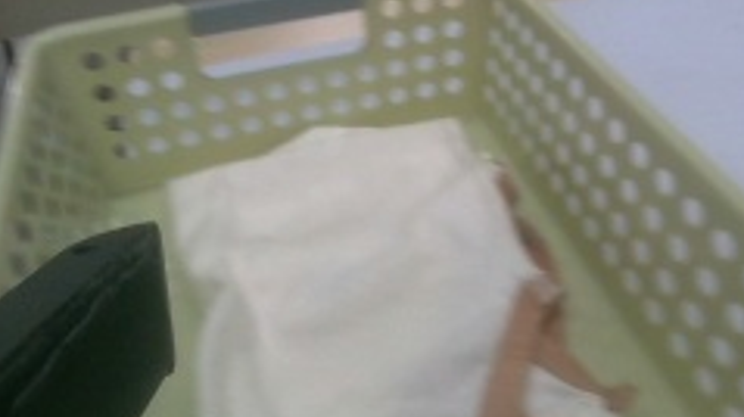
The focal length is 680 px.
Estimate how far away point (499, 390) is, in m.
0.222
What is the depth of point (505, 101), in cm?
32.4
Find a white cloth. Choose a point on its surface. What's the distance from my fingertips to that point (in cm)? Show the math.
Where the fingertips would meet: pixel (459, 253), depth ~ 11.4 cm
White cloth: pixel (350, 244), depth ~ 27.8 cm
Forward = object depth - fingertip depth = 27.8 - 11.4 = 16.4 cm
Right of the fingertips ~ -3.1 cm
Down from the fingertips ~ 0.7 cm
Straight-line distance = sqrt(forward**2 + right**2 + down**2) = sqrt(16.4**2 + (-3.1)**2 + 0.7**2) = 16.7 cm
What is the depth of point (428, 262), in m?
0.265
